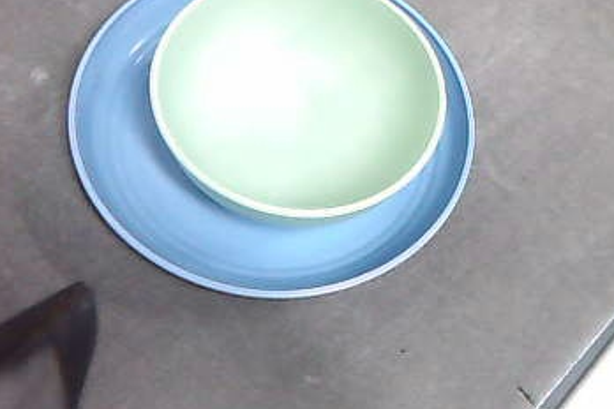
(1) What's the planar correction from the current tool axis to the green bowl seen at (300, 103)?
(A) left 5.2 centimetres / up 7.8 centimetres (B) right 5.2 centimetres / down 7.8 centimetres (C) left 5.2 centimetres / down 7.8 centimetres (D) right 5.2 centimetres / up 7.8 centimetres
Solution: C
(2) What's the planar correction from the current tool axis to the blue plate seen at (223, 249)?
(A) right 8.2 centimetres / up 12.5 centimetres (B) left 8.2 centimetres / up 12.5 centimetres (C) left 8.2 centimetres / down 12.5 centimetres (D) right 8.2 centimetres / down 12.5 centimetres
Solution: C
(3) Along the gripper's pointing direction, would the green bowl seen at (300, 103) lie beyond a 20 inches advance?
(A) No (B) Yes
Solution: A
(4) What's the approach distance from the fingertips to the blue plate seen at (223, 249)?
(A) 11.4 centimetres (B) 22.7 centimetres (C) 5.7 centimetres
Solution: B
